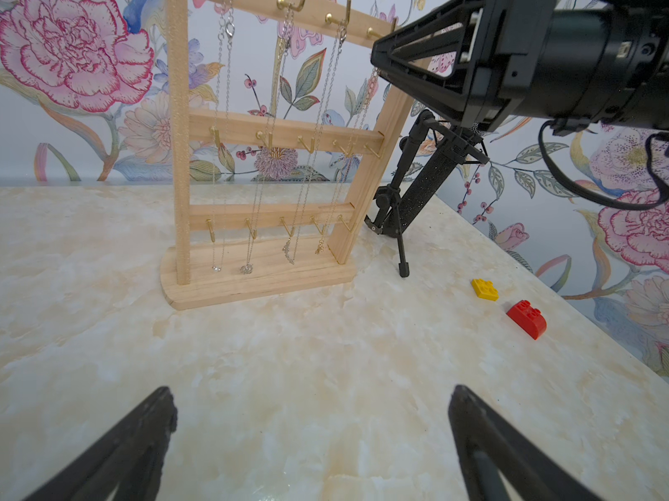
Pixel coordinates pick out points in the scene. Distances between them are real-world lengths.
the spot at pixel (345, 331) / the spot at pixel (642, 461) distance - 34.5 cm.
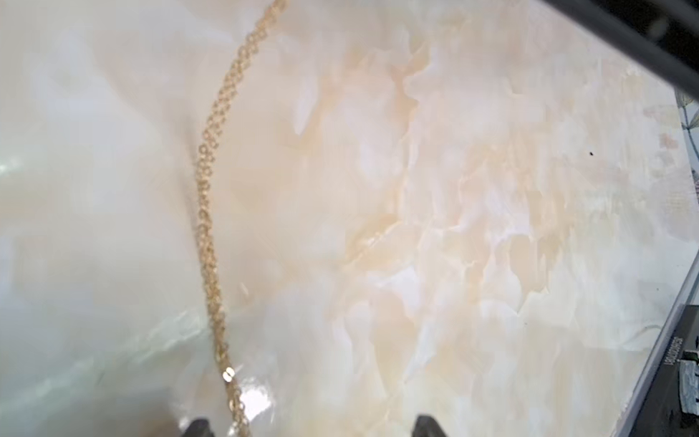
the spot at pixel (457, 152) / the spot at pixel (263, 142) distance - 9.4 cm.
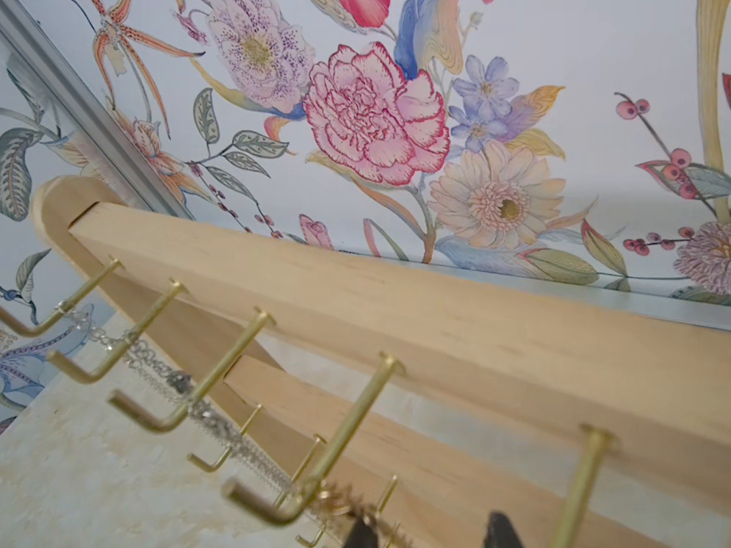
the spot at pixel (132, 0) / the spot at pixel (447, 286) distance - 53.5 cm.
